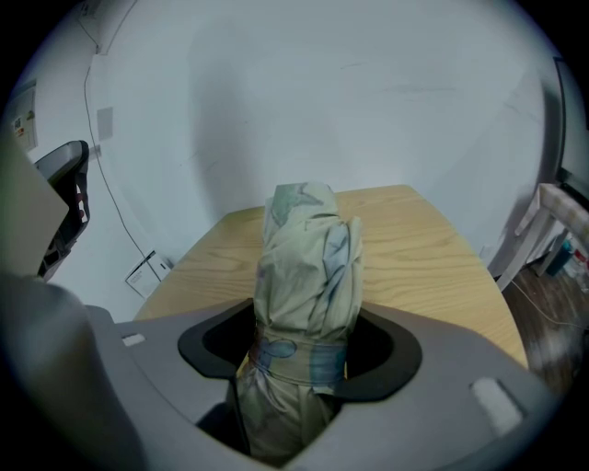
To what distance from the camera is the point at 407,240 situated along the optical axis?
16.8 centimetres

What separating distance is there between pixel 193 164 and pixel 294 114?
39.0 centimetres

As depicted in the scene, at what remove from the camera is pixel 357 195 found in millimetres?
322

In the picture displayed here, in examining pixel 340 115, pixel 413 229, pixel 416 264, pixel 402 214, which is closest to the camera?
pixel 416 264

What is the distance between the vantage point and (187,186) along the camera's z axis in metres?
0.470

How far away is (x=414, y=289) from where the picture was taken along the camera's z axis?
116mm

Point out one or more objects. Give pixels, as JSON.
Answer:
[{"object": "folded pale green umbrella", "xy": [307, 277]}]

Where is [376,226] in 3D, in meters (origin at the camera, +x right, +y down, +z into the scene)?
(0.135, -0.011, 0.212)

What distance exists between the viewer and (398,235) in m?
0.180

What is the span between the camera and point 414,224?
0.186m

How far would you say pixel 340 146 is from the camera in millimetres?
297

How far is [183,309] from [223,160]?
0.414 metres

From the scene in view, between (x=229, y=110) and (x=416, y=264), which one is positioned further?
(x=229, y=110)

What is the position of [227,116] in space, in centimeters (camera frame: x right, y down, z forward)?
(-19.0, -32.6, 29.6)

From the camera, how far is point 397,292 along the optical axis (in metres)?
0.122

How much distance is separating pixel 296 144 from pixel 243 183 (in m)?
0.208

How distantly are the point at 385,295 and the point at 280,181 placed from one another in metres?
0.369

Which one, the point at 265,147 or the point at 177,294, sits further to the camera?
the point at 265,147
